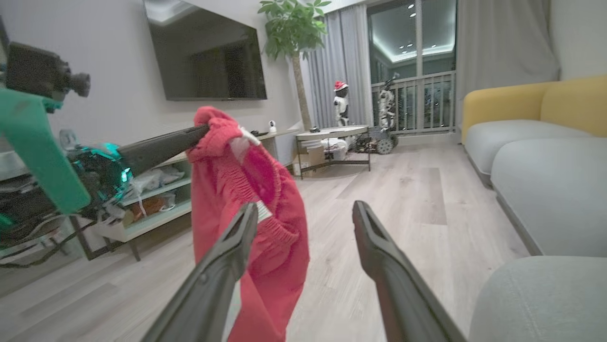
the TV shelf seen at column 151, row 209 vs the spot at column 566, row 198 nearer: The spot at column 566, row 198
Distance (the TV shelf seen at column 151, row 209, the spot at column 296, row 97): 8.1 feet
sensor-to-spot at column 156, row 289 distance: 3.5 feet
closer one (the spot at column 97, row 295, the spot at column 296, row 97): The spot at column 97, row 295
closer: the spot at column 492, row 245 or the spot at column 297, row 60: The spot at column 492, row 245
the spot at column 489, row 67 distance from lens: 9.6 feet
